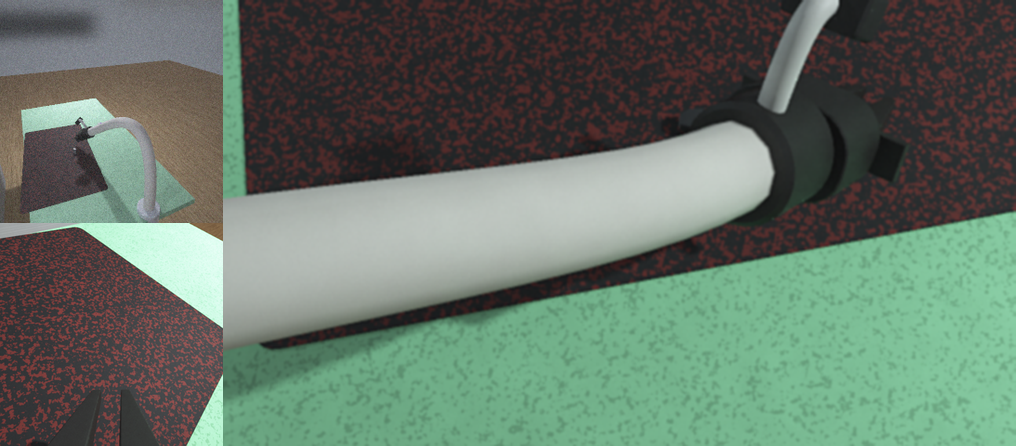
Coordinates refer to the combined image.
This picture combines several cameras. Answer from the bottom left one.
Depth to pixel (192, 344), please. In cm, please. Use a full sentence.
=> The camera is separated from pixel (192, 344) by 23.5 centimetres.
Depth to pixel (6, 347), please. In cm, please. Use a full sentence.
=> The camera is separated from pixel (6, 347) by 18.3 centimetres.
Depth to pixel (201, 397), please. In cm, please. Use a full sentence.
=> The camera is separated from pixel (201, 397) by 18.9 centimetres.
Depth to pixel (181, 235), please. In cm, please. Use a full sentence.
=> The camera is separated from pixel (181, 235) by 48.0 centimetres.
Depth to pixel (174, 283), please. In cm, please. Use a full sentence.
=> The camera is separated from pixel (174, 283) by 32.2 centimetres.
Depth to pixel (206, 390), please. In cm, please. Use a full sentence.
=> The camera is separated from pixel (206, 390) by 19.6 centimetres.
